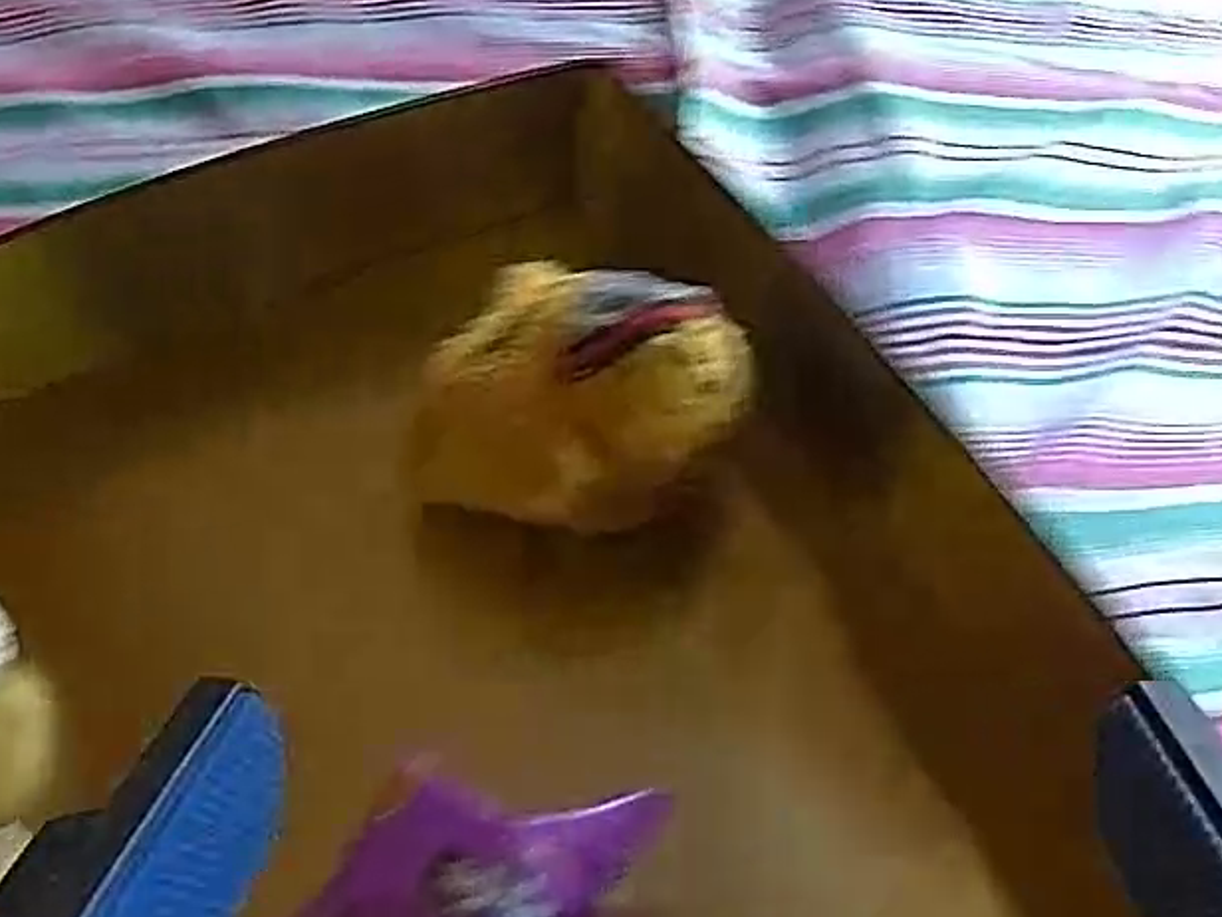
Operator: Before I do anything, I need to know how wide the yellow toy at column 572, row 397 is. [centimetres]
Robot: It's about 7.1 centimetres across.
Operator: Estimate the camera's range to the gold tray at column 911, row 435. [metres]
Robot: Maybe 0.253 metres.
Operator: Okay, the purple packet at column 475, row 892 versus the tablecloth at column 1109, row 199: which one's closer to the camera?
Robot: The purple packet is nearer the lens.
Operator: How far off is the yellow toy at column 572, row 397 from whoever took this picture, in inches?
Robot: 10.1 inches.
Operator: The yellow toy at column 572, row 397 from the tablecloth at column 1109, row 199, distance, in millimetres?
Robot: I'd say 219 millimetres.
